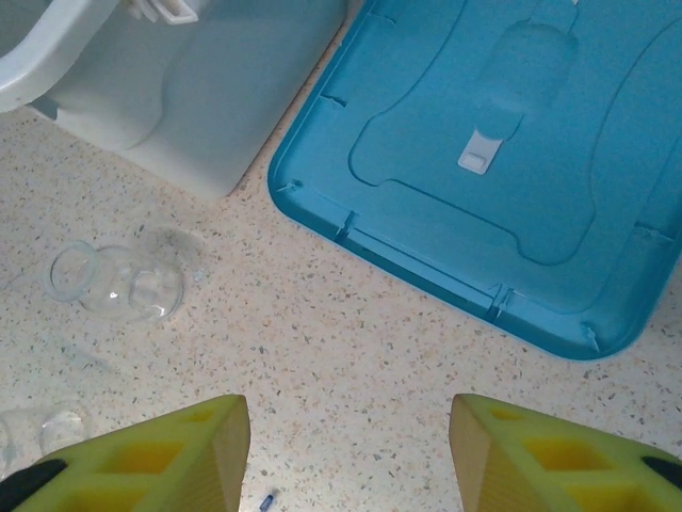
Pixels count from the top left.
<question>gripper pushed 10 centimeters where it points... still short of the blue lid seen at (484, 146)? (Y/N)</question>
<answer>Y</answer>
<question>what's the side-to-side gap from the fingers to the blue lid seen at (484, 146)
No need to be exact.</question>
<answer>right by 9 centimeters</answer>
